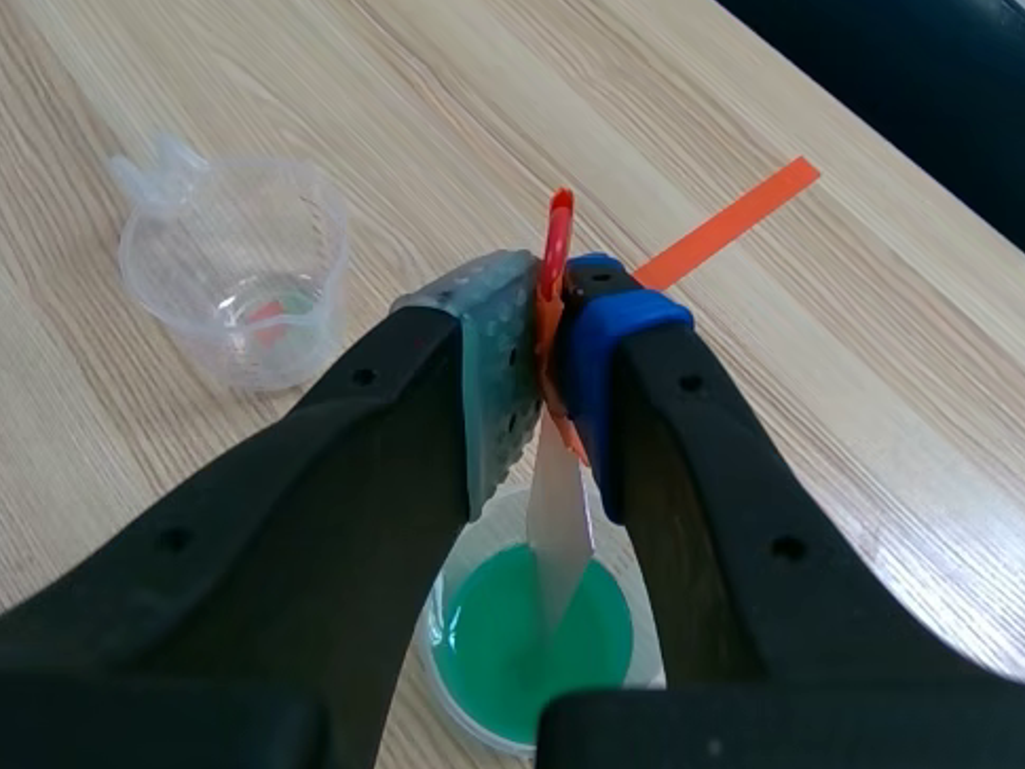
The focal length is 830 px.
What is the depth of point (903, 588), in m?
0.407
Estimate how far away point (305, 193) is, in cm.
38.6
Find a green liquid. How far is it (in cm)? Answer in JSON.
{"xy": [501, 668], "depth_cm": 34.9}
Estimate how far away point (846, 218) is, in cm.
52.8
